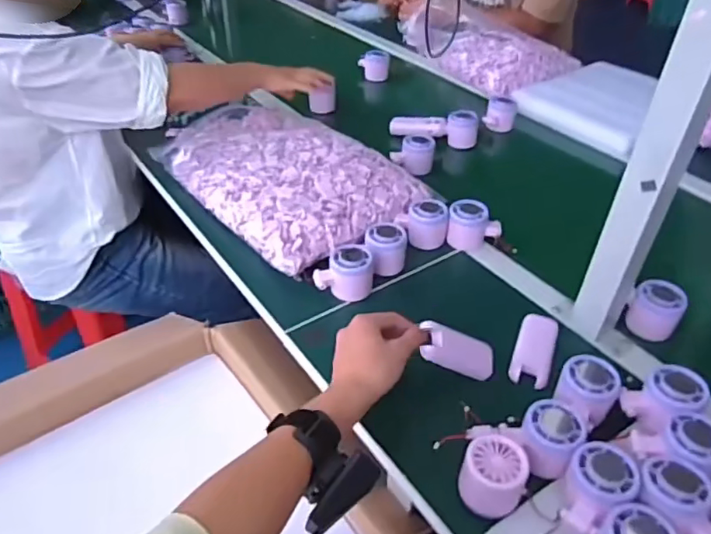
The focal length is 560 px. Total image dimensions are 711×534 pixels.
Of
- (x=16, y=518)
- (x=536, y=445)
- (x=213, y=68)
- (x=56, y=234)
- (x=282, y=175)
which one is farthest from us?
(x=213, y=68)

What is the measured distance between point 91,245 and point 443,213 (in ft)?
2.177

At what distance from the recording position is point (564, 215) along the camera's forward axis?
52.14 inches

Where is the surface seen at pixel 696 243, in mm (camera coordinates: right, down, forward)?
(615, -43, 1007)

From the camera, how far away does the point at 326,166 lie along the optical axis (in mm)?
850

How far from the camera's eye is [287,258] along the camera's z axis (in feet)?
2.443

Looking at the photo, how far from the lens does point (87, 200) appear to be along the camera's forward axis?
100.1 cm

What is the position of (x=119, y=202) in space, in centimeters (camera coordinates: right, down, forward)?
(-43.2, -11.9, 102.1)

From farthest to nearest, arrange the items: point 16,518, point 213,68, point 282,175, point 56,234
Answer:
point 213,68 → point 56,234 → point 282,175 → point 16,518

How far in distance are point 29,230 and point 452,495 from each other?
34.32 inches

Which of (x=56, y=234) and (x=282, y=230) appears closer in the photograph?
(x=282, y=230)

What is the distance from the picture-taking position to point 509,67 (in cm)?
123.8

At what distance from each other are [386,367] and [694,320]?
0.785m

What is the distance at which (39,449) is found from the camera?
0.697m

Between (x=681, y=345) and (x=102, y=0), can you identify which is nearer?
(x=681, y=345)

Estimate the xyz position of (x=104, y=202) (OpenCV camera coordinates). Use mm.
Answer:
(-453, -117, 1006)

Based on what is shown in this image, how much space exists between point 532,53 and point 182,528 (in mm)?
1207

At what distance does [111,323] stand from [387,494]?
2.765ft

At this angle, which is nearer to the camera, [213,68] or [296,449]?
[296,449]

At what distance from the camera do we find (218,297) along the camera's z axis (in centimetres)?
121.1

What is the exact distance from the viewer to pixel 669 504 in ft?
1.499

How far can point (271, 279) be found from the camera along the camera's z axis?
0.793 meters

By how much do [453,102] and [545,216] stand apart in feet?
1.209
